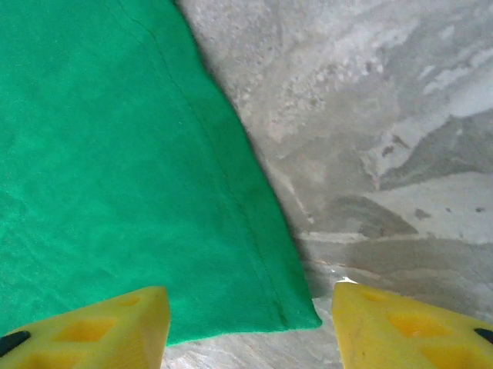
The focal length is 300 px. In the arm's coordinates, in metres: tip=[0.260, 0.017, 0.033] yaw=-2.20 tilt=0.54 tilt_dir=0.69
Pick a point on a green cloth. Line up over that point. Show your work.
Green cloth: at (116, 154)
Spot straight below the gripper: (278, 266)
Offset right in the image ≈ -0.077 m
Offset up in the image ≈ 0.036 m
Image right, in the arm's axes = (cos(yaw), sin(yaw)) = (cos(-2.20), sin(-2.20)) = (-0.589, -0.808)
Image up, in the arm's axes = (-sin(yaw), cos(yaw)) = (0.808, -0.589)
Move = offset right × image right + offset up × image up = -0.077 × (-0.589, -0.808) + 0.036 × (0.808, -0.589) = (0.074, 0.041) m
Goal = tip + move = (0.260, 0.017) + (0.074, 0.041) = (0.334, 0.058) m
Length of the move = √(0.074² + 0.041²) = 0.085 m
Lined up before the move (within 0.02 m)? 0.085 ≥ 0.02, so no
